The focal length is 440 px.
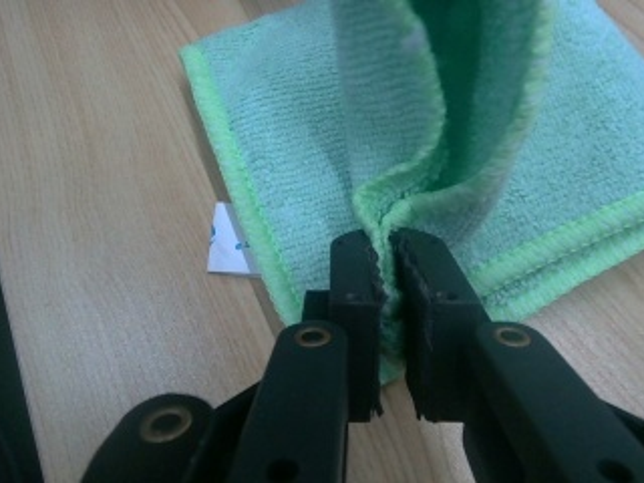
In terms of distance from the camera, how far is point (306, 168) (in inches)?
4.77

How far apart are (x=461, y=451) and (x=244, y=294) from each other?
0.226 feet

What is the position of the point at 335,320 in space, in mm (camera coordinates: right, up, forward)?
(2, -13, 74)

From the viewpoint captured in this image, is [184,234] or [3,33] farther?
[3,33]

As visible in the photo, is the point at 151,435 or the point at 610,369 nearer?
the point at 151,435

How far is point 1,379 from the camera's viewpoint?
12.5 cm

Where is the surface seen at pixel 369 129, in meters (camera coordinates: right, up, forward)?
(0.012, 0.028, 0.108)

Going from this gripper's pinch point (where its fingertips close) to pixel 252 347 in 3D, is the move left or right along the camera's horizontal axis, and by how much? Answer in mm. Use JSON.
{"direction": "left", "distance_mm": 33}

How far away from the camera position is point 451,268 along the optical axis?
81 millimetres

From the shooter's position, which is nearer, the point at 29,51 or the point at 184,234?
the point at 184,234

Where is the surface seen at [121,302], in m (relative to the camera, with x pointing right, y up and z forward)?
(-0.057, -0.018, 0.128)

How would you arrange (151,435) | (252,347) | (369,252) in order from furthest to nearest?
(252,347), (369,252), (151,435)

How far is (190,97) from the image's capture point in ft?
0.510

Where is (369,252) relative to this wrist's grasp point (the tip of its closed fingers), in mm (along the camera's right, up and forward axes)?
(-5, 4, -19)

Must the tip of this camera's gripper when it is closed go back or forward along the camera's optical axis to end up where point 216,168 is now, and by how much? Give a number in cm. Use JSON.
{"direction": "forward", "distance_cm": 2.6}

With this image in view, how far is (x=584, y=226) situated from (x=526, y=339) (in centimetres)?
4.0

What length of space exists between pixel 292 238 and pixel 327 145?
31mm

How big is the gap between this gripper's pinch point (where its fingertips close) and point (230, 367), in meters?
0.048

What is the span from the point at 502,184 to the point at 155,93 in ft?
0.408

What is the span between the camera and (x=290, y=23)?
0.506 ft

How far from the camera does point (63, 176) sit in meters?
0.148

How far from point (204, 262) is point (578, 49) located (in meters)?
0.127

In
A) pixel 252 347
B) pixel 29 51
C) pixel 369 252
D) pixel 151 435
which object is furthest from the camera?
pixel 29 51

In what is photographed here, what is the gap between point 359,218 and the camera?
103mm

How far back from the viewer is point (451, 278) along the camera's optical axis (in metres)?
0.078

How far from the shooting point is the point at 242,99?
0.140 meters

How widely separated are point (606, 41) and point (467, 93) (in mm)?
64
